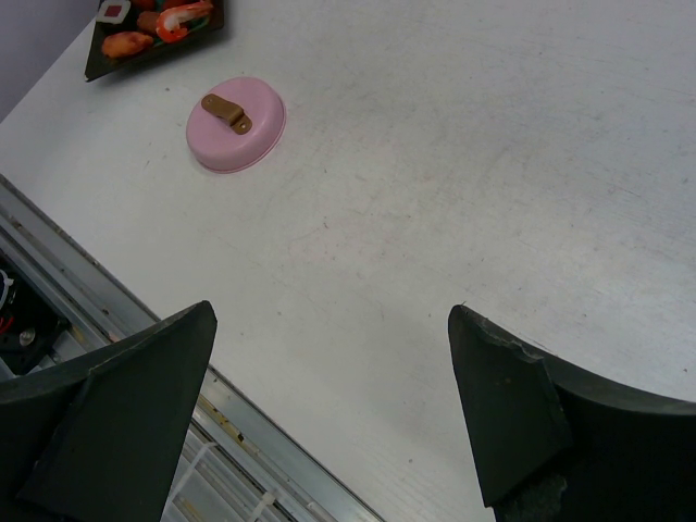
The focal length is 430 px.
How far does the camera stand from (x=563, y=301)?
298 millimetres

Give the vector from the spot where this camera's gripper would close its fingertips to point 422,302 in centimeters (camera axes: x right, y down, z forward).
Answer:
(6.3, 1.1, 17.9)

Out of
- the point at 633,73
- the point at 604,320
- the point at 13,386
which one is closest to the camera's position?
the point at 13,386

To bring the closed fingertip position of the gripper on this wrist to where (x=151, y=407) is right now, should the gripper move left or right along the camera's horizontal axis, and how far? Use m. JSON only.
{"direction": "left", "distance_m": 0.042}

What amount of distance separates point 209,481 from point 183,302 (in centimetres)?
15.6

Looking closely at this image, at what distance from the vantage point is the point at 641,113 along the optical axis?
32.9 centimetres

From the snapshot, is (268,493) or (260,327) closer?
(268,493)

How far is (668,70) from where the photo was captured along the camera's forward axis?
335 mm

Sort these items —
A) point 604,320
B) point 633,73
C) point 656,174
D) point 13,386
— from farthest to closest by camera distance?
point 633,73 > point 656,174 > point 604,320 > point 13,386

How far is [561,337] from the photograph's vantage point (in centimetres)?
29.0

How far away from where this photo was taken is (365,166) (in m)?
0.390

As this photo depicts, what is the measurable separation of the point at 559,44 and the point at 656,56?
7.5 cm

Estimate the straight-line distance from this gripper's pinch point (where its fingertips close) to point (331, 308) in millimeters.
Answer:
201

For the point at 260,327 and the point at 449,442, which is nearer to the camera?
the point at 449,442

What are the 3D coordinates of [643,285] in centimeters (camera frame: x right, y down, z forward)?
(20.0, 1.2, 28.6)

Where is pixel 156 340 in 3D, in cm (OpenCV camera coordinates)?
(-4.9, 1.9, 10.7)

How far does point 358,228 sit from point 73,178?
38.3 cm

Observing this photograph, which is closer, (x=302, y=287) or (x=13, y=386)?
(x=13, y=386)

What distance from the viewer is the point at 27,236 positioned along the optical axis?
512mm

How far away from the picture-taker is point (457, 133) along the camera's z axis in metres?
0.373

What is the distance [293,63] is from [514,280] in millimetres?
337

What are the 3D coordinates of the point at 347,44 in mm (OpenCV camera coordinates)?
(-1, -239, 454)

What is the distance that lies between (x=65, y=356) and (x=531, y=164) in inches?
18.59

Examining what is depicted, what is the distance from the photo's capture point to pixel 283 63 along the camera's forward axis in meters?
0.474

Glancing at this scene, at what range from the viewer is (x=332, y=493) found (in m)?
0.303

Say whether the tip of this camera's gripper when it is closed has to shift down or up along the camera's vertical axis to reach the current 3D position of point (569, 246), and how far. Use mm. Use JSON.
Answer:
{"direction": "up", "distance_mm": 32}
